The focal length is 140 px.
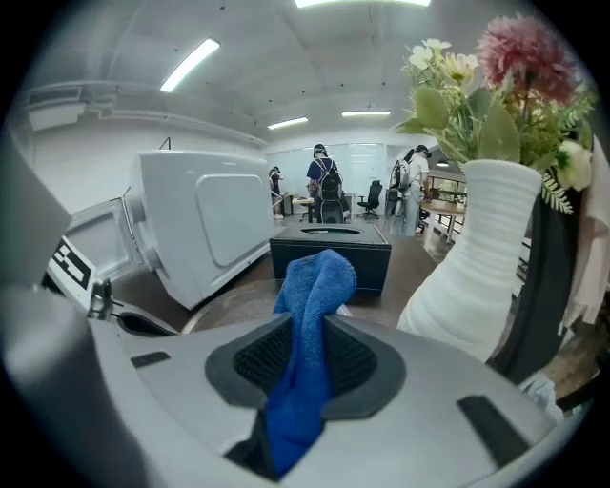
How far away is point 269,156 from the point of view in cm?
467.9

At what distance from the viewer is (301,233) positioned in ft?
0.877

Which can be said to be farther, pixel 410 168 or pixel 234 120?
pixel 234 120

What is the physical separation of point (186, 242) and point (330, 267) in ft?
0.695

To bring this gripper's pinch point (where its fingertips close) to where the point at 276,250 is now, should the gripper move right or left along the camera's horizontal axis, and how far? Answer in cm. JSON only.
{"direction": "left", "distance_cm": 4.7}

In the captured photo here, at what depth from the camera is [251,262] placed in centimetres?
33.1

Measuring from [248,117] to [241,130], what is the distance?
59.4 centimetres

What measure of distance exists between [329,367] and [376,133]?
5.533 m

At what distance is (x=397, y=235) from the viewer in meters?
0.498

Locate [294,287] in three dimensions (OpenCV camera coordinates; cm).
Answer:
(-1.1, 3.6, 11.4)

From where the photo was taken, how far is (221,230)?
0.243 m

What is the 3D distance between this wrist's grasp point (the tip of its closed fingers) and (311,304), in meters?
0.013

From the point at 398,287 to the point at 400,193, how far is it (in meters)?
2.190

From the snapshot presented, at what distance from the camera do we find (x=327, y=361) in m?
0.093

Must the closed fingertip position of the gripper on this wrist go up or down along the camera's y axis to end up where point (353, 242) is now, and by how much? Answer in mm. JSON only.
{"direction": "up", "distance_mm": 54}

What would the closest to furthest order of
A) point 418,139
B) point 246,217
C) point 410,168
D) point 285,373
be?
point 285,373, point 246,217, point 410,168, point 418,139

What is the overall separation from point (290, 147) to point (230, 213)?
5.355 metres

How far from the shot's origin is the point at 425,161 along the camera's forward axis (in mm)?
1532

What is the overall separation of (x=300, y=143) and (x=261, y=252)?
5253mm

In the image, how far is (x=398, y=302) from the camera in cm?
21.1

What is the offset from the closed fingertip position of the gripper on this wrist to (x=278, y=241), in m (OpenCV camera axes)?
(-0.042, -0.056, 0.140)

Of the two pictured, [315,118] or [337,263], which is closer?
[337,263]

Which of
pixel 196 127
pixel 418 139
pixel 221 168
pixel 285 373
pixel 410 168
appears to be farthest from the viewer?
pixel 418 139

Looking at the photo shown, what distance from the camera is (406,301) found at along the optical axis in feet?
0.691

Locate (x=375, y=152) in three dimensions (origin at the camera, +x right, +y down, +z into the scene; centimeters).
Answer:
(219.4, -291.5, 395.6)

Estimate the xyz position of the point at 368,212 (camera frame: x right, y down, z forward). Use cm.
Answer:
(192.9, -97.8, 427.9)

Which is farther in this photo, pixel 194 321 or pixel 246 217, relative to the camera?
pixel 246 217
